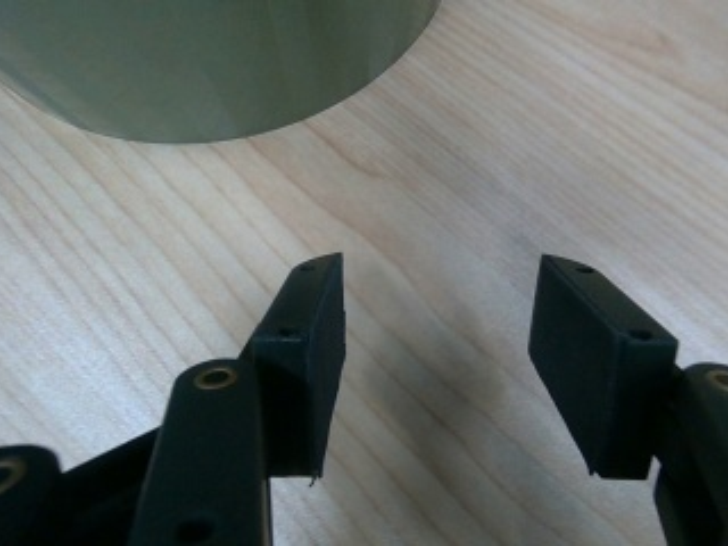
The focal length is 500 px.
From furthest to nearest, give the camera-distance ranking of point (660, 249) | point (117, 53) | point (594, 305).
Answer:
point (660, 249)
point (117, 53)
point (594, 305)

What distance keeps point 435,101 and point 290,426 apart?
0.106 meters

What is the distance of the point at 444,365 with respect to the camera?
121 mm

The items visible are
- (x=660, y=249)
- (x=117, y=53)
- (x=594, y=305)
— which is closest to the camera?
(x=594, y=305)

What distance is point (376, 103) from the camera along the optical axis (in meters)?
0.145

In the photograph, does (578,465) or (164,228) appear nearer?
(578,465)

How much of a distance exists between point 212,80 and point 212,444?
91 millimetres

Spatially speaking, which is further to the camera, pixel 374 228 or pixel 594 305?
pixel 374 228

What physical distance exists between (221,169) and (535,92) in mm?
94

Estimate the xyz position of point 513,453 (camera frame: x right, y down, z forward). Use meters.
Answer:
(0.035, 0.043, 0.114)

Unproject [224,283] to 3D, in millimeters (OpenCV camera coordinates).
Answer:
(-36, 3, 130)

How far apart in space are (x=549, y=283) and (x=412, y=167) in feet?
0.200

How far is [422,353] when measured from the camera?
0.122 meters

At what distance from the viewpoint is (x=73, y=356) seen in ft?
0.414

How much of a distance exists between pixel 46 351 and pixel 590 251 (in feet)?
0.464

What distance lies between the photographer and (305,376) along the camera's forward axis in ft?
0.237

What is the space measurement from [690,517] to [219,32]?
11.7 centimetres

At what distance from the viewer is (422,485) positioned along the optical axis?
11.3 centimetres

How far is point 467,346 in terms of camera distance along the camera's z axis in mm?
122

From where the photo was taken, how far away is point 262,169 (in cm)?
14.0

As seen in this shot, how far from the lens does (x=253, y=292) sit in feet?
0.423

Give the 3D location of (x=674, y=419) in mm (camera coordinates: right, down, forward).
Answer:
(42, 20, 65)

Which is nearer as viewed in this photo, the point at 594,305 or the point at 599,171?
the point at 594,305
